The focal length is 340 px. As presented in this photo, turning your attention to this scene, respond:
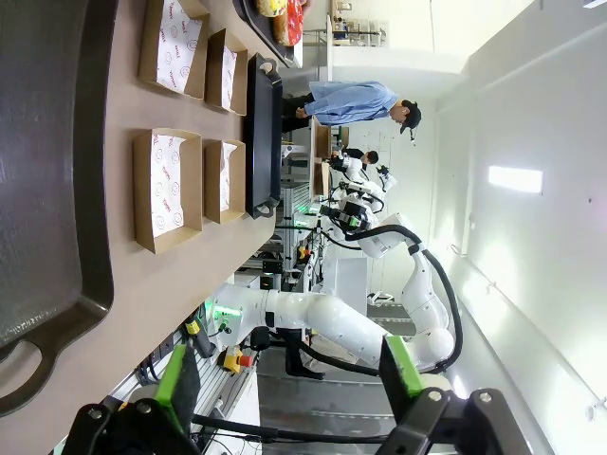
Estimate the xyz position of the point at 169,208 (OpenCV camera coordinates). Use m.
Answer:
(-0.176, -0.036, 0.449)

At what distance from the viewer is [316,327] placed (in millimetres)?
941

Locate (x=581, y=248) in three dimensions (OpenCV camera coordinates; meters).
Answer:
(1.897, 0.096, 1.735)

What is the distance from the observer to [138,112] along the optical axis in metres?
0.368

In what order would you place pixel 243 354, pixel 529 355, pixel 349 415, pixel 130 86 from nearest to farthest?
pixel 130 86 < pixel 243 354 < pixel 529 355 < pixel 349 415

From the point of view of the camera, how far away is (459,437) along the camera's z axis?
86mm

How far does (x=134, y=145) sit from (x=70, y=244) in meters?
0.149

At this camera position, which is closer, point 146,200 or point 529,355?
point 146,200

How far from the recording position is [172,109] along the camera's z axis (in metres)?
0.450

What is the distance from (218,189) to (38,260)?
13.92 inches

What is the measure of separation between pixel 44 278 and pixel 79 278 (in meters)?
0.047

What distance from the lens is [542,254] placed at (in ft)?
7.416

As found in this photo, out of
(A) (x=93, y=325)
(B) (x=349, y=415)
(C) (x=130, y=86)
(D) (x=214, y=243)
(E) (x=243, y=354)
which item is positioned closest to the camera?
(A) (x=93, y=325)

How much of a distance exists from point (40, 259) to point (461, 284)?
14.590 ft

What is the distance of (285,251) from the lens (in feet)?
8.085

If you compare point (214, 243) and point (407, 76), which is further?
point (407, 76)

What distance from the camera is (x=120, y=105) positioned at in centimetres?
33.2

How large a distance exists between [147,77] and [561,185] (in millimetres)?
2687

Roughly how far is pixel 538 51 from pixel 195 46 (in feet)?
9.525

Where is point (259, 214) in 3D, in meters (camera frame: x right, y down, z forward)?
(-0.095, -0.049, 0.852)

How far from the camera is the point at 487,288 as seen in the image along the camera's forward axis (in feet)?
10.625

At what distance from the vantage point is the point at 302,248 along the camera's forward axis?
2.651m

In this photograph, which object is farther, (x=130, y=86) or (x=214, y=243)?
(x=214, y=243)
